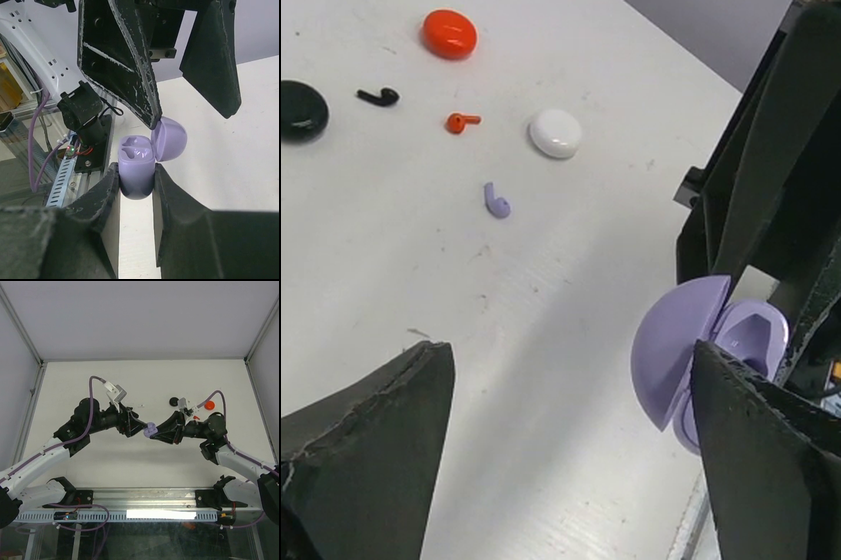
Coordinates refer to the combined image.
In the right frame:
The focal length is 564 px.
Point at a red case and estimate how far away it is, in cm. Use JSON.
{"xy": [450, 33], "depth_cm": 50.0}
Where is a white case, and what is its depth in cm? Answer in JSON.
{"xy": [555, 133], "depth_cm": 50.3}
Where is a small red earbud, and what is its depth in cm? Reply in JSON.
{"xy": [463, 120], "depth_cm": 47.7}
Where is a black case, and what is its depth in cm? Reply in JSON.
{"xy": [290, 107], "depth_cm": 40.7}
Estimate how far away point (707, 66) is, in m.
0.703
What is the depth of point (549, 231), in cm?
47.1
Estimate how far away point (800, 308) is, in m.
0.174
